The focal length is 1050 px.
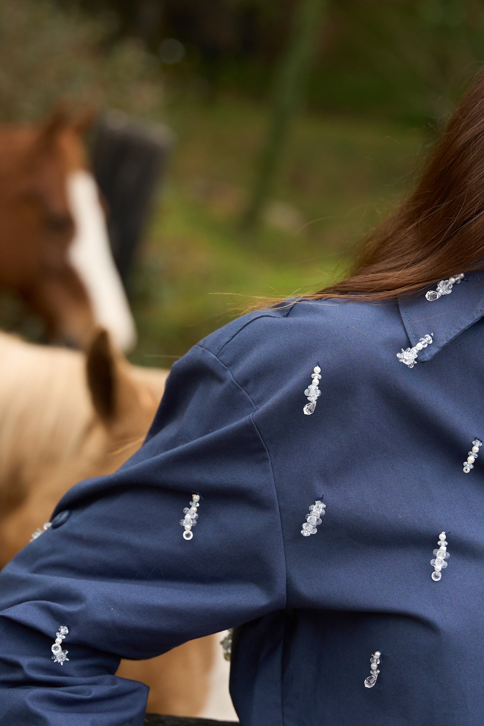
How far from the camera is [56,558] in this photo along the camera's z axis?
0.92m

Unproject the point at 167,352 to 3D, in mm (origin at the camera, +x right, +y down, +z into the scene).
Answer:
(-323, -47, 4584)

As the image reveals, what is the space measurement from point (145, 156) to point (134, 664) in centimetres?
307

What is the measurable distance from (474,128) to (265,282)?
4310 millimetres

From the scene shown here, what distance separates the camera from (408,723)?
0.89 m

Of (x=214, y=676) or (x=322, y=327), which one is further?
(x=214, y=676)

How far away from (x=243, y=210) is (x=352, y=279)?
1177 centimetres

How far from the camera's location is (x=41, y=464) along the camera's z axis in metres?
1.68

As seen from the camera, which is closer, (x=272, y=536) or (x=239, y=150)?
(x=272, y=536)

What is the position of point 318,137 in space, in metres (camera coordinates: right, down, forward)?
(1.24, -3.62, 16.78)

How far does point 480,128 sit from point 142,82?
228 inches

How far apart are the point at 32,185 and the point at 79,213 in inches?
7.8

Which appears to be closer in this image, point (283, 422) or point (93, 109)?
point (283, 422)

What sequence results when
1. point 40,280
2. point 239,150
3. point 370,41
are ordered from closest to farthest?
point 40,280 → point 239,150 → point 370,41

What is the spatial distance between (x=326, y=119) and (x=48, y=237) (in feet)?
51.1

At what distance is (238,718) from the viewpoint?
111 centimetres

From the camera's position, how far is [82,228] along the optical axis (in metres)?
3.60

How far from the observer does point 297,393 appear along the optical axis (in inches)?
35.4

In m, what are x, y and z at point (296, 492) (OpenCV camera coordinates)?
(0.05, 0.11, 0.90)

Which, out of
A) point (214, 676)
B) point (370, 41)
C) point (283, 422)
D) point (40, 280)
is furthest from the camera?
point (370, 41)

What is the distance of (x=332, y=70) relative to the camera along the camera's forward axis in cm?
2047

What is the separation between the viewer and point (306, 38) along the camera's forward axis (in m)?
12.2

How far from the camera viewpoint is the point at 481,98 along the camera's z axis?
1.02 meters
